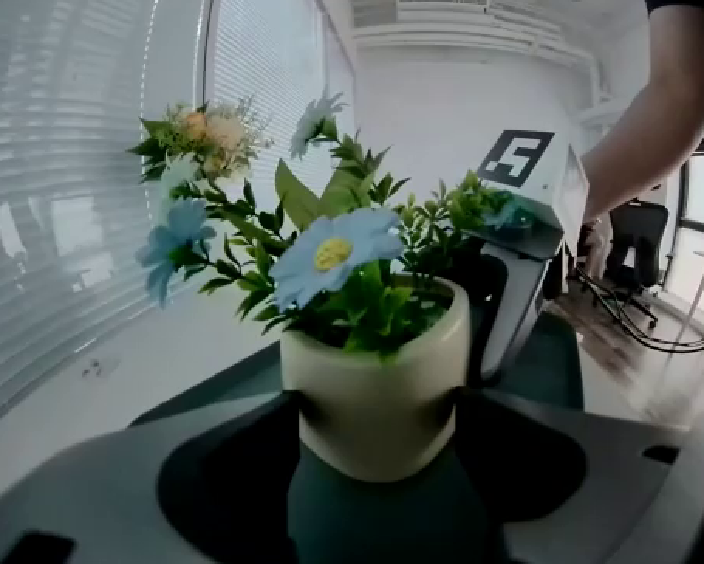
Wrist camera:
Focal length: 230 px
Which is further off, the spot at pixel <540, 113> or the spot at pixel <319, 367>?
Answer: spot at pixel <540, 113>
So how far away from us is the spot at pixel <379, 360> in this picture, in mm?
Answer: 75
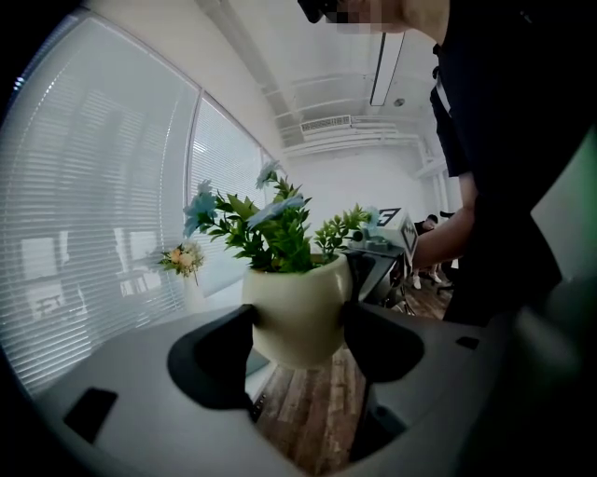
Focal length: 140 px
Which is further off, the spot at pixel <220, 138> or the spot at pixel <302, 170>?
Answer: spot at pixel <302, 170>
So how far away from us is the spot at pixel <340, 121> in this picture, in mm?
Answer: 2104
